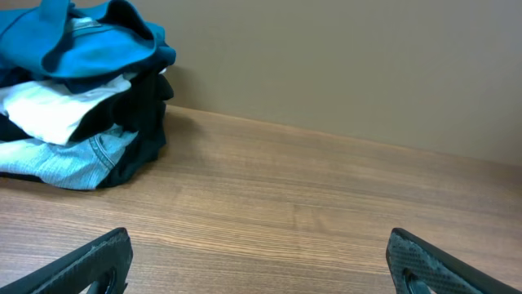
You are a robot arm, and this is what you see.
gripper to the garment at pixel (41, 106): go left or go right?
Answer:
left
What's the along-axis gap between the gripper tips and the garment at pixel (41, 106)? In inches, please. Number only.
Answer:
9.2
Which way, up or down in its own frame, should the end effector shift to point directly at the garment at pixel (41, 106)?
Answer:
down
